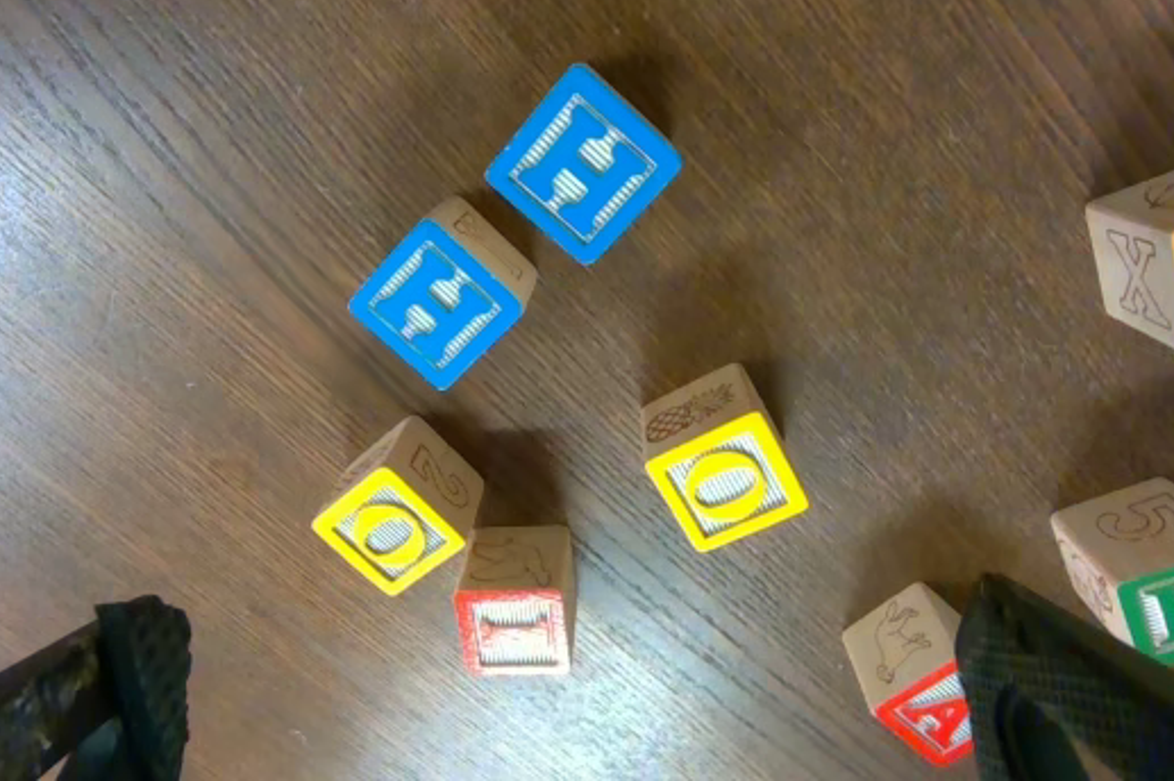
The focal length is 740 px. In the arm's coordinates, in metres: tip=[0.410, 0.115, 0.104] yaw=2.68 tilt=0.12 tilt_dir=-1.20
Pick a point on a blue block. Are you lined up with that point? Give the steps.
Blue block: pixel (430, 303)
Going straight down, the gripper lands at: (584, 346)
Offset right in the picture ≈ -0.033 m
Offset up in the picture ≈ 0.020 m
Picture right, in the arm's axes = (cos(yaw), sin(yaw)) = (cos(2.68), sin(2.68)) = (-0.895, 0.445)
Picture up, in the arm's axes = (-sin(yaw), cos(yaw)) = (-0.445, -0.895)
Move = offset right * picture right + offset up * picture up = -0.033 * (-0.895, 0.445) + 0.020 * (-0.445, -0.895) = (0.021, -0.033) m
Target = tip + move = (0.410, 0.115) + (0.021, -0.033) = (0.431, 0.082) m
Length of the move = sqrt(0.021^2 + (-0.033)^2) = 0.039 m
Lined up (within 0.02 m)? 0.039 >= 0.02, so no
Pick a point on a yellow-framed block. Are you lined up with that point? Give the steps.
Yellow-framed block: pixel (714, 464)
Going straight down, the gripper lands at: (584, 346)
Offset right in the picture ≈ 0.033 m
Offset up in the picture ≈ -0.017 m
Picture right, in the arm's axes = (cos(yaw), sin(yaw)) = (cos(2.68), sin(2.68)) = (-0.895, 0.445)
Picture up, in the arm's axes = (-sin(yaw), cos(yaw)) = (-0.445, -0.895)
Move = offset right * picture right + offset up * picture up = 0.033 * (-0.895, 0.445) + (-0.017) * (-0.445, -0.895) = (-0.022, 0.030) m
Target = tip + move = (0.410, 0.115) + (-0.022, 0.030) = (0.388, 0.145) m
Length of the move = sqrt((-0.022)^2 + 0.030^2) = 0.037 m
Lined up (within 0.02 m)? 0.037 >= 0.02, so no
